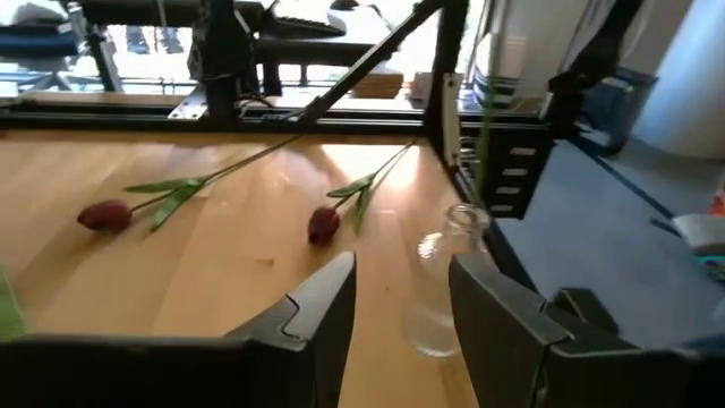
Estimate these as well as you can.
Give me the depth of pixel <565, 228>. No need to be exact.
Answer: It's 200 centimeters away.
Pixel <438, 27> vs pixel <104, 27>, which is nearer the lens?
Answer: Pixel <438, 27>, I think.
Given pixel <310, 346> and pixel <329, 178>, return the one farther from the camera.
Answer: Pixel <329, 178>, it's more distant.
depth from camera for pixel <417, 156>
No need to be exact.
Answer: Approximately 60 centimeters.
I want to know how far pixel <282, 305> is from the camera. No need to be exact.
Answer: It's about 7 centimeters away.
